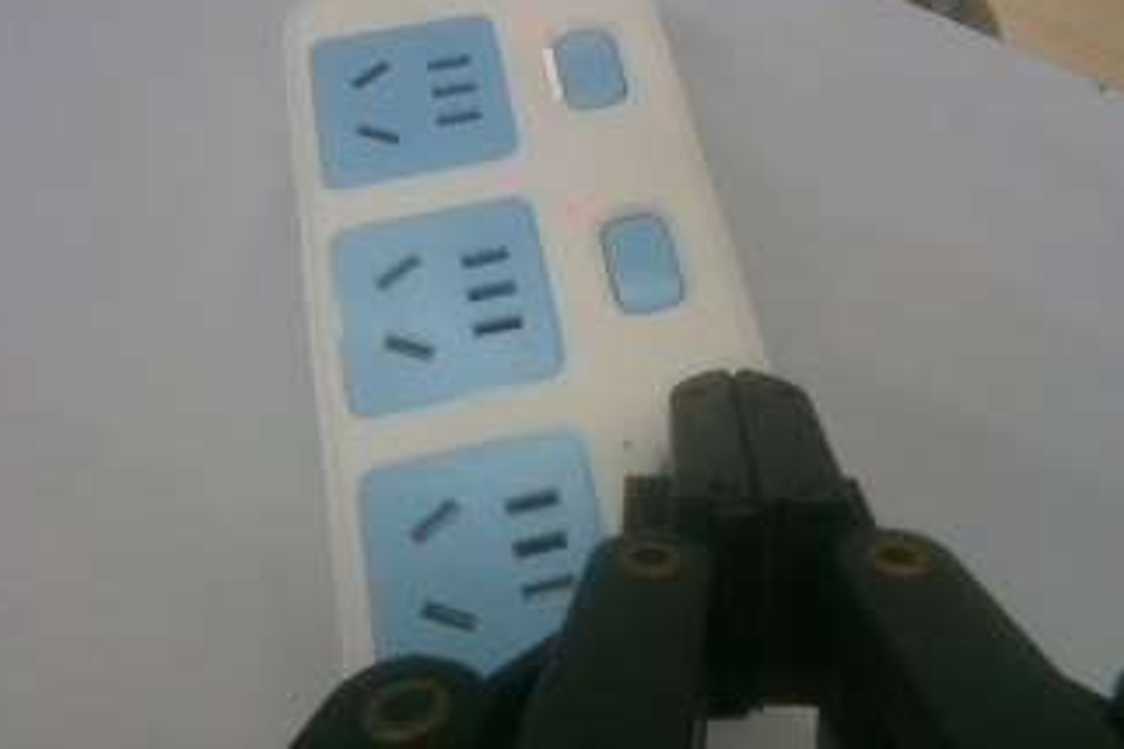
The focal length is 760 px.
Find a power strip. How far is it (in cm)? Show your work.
Location: (523, 281)
Edge pixels: (314, 334), (743, 290)
Size in the image = sqrt((743 - 314)^2 + (334 - 290)^2) = 431 px
True size: about 7.0 cm
Depth = focal length * true size / size in the image = 760 * 7.0 / 431 = 12.3 cm
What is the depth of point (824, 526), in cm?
7.9
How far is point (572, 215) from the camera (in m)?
0.130
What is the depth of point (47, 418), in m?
0.146
